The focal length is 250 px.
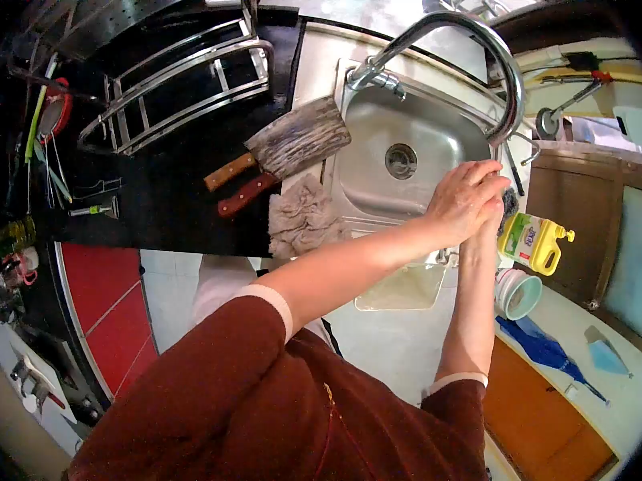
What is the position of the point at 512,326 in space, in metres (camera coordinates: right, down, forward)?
(1.487, 0.637, 1.394)

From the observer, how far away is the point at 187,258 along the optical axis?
1228mm

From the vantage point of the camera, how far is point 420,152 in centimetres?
66.8

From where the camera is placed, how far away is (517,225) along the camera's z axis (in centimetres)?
55.6

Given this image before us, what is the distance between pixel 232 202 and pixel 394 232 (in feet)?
0.977

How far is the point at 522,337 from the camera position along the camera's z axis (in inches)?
48.80

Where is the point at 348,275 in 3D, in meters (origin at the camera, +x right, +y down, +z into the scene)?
(0.032, 0.040, 0.285)

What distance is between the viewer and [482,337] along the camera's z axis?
0.968ft

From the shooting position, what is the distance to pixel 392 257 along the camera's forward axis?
303 millimetres

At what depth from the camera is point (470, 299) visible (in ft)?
1.017

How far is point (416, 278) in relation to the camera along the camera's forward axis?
78.1cm

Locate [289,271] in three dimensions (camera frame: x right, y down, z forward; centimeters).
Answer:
(-3.5, 3.4, 27.1)

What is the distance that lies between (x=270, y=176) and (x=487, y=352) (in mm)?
490

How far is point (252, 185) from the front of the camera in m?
0.445
